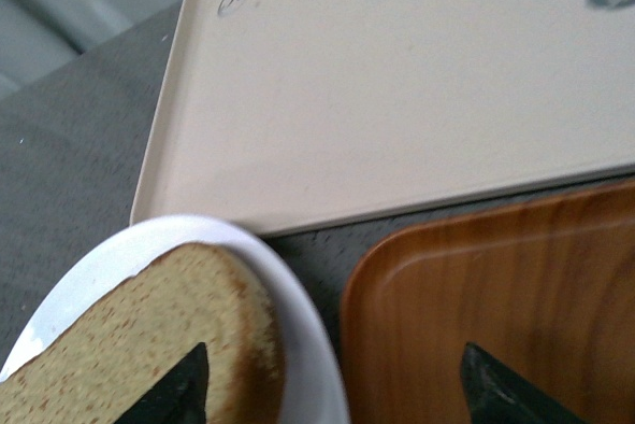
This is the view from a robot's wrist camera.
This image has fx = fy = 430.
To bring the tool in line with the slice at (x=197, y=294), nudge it left.
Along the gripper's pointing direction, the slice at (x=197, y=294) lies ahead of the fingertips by 5.0 centimetres.
